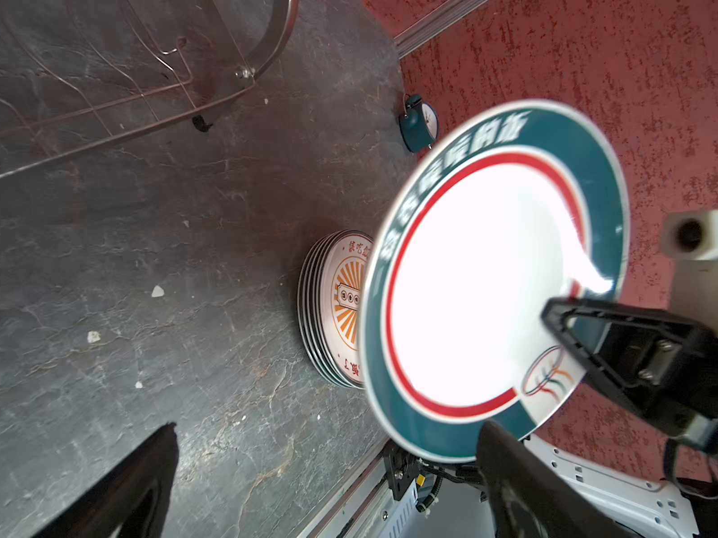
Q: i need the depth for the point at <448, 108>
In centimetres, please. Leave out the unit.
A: 74.3
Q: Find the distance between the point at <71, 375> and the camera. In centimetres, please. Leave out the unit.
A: 17.0
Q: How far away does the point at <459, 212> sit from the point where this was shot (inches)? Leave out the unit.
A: 6.8
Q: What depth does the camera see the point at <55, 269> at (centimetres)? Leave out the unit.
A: 17.0
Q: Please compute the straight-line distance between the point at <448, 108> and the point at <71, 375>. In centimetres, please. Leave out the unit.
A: 80.8
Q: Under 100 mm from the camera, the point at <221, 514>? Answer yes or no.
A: no
